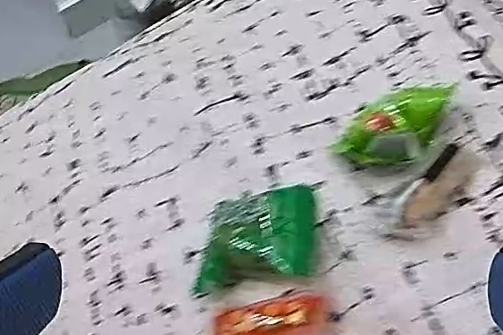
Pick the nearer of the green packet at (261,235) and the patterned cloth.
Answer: The green packet
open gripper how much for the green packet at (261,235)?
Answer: 5 centimetres
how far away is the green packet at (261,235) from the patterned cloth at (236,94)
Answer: 12 centimetres
